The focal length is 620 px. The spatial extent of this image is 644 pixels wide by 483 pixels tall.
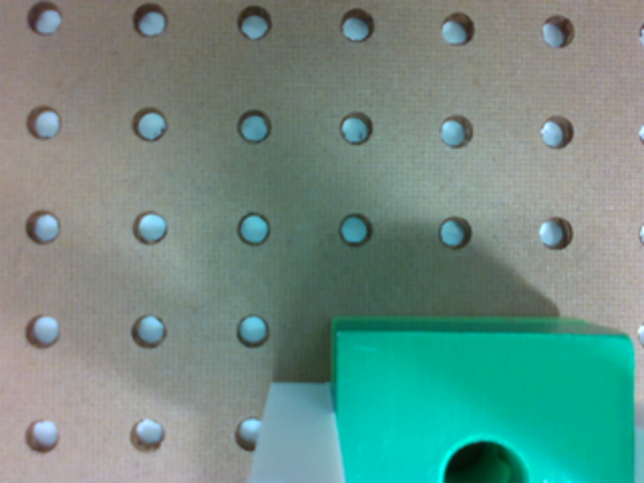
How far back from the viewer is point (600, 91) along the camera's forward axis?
0.16 meters

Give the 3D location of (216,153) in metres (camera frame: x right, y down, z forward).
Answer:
(-0.026, -0.021, 0.153)

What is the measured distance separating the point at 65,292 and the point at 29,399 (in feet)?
0.09

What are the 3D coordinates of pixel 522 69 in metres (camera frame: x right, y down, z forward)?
(0.050, -0.043, 0.156)

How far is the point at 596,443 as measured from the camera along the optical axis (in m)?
0.12

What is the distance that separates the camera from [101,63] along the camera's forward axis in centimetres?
15.2

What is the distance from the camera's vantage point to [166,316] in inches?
6.00

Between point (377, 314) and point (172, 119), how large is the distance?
0.230 ft

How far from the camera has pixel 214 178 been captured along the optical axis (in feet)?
0.50

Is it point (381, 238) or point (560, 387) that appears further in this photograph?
point (381, 238)

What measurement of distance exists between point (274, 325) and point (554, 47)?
0.10m

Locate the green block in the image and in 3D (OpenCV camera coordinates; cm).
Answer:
[484, 397], at (3.1, 3.1, 12.1)

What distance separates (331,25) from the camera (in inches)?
6.07

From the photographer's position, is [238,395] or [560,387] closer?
[560,387]

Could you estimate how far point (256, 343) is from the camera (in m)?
0.15

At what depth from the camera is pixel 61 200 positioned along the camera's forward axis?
5.95 inches

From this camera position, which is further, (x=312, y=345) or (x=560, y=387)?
(x=312, y=345)

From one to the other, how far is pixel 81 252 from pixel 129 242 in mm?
12
